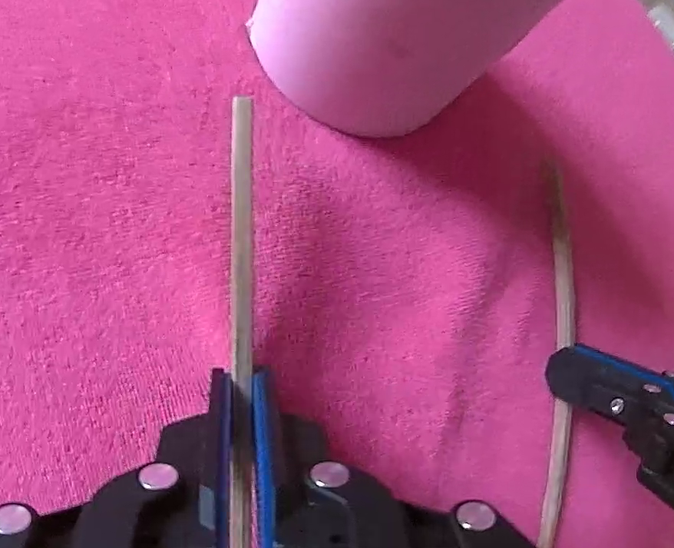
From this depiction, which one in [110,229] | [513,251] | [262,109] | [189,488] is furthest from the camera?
[513,251]

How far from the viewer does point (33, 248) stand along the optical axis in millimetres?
111

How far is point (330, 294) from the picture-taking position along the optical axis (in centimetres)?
14.1

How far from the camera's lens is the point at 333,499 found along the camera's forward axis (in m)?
0.075

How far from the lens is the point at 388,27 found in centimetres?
9.6

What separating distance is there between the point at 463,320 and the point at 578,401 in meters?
0.053

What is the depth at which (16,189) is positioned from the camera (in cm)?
11.1

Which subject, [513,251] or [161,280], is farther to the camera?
[513,251]

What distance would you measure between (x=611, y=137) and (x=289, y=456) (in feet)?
0.744

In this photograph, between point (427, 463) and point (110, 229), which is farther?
point (427, 463)

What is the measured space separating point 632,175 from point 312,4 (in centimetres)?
20.3

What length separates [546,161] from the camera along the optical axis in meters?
0.187

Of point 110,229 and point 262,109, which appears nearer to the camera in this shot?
point 110,229

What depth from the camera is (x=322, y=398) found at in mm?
135

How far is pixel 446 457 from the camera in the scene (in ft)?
0.482

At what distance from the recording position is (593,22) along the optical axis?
0.234m

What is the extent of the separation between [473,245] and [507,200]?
1.07 inches

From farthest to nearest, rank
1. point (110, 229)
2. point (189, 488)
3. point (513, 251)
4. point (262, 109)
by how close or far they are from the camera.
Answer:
point (513, 251) → point (262, 109) → point (110, 229) → point (189, 488)

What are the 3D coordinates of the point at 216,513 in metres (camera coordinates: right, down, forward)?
(-0.019, 0.041, 0.072)

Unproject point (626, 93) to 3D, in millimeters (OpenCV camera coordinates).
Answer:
(180, -103, 230)

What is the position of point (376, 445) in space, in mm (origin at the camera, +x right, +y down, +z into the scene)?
(14, 52, 139)

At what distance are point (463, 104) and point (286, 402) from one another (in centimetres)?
12.9

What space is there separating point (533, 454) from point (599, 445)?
46mm
